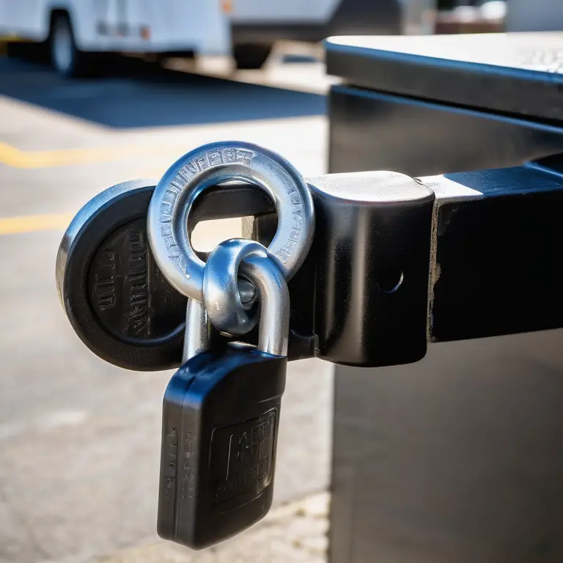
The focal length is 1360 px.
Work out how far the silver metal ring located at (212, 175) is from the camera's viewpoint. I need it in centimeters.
Approx. 42.6 cm.
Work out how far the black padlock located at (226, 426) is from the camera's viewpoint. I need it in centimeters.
Approx. 41.0 cm.
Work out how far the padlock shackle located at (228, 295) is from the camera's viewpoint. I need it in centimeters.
Approx. 40.7 cm.
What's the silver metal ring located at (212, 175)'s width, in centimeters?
Approx. 5.1 cm.
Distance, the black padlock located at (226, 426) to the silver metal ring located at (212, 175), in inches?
Approx. 3.1 in.
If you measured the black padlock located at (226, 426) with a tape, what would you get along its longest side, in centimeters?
Approx. 8.9 cm.
